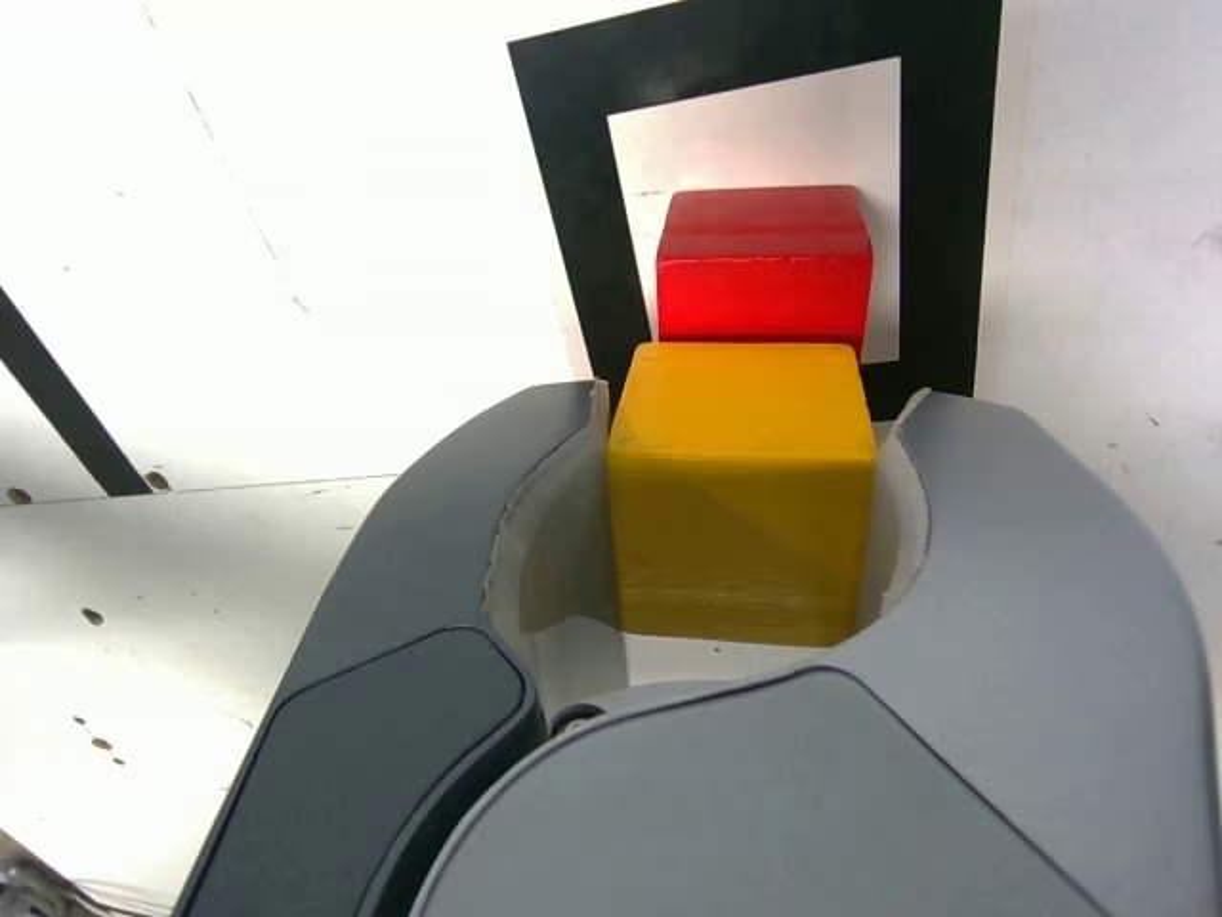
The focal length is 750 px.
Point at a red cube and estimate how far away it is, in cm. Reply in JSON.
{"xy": [766, 266], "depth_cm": 13.9}
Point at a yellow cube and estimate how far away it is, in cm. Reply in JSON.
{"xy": [743, 488], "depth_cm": 11.0}
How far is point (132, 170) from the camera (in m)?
0.189
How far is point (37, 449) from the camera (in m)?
0.258
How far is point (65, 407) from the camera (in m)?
0.244
